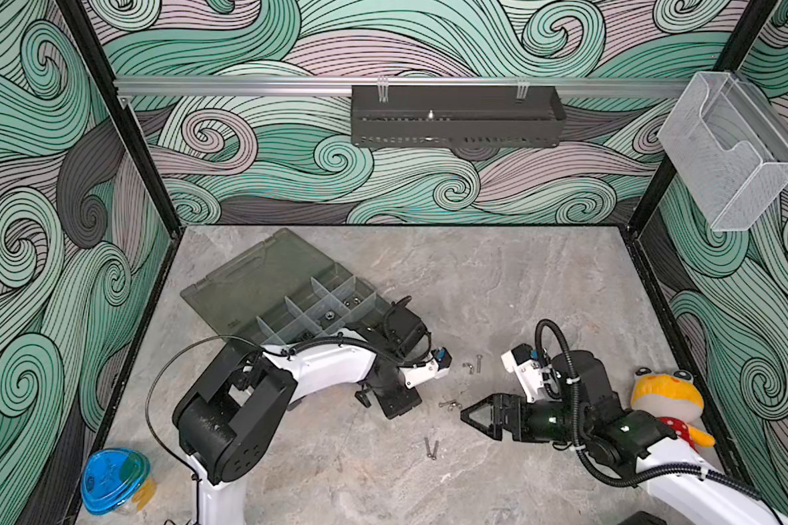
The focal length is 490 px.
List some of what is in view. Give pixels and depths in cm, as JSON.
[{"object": "blue lid fruit cup", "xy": [115, 480], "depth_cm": 74.2}]
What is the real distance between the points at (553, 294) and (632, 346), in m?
0.192
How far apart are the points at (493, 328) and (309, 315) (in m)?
0.395
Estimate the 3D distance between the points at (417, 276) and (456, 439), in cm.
38.7
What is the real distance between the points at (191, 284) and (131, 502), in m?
0.472
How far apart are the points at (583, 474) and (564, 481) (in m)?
0.038
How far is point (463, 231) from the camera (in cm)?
123.6
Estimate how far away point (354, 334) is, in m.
0.678
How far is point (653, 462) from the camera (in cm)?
55.2
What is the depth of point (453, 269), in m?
1.153
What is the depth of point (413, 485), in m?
0.839
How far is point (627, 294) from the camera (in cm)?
110.3
